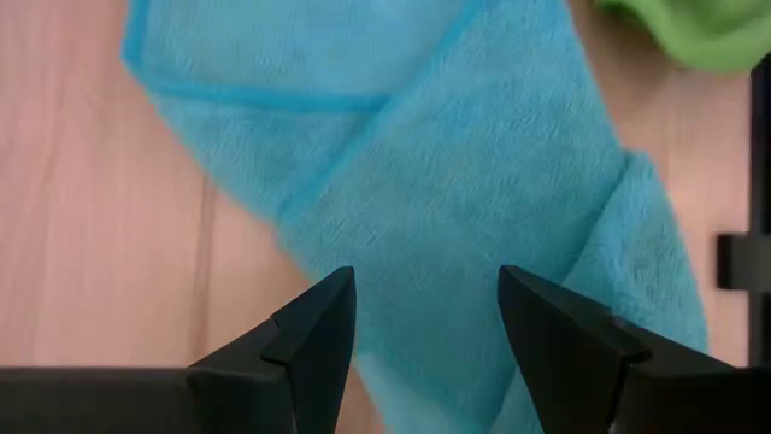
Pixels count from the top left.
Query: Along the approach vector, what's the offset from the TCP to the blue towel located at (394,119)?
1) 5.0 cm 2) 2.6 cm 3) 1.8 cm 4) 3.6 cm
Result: 1
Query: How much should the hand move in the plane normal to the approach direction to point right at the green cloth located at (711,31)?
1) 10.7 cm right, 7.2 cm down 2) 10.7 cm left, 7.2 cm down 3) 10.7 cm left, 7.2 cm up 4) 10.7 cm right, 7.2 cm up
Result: 4
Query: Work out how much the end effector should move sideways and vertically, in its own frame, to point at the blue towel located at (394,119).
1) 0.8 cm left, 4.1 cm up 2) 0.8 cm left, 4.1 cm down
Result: 1
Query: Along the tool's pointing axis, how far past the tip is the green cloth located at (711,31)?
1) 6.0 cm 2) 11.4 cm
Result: 1
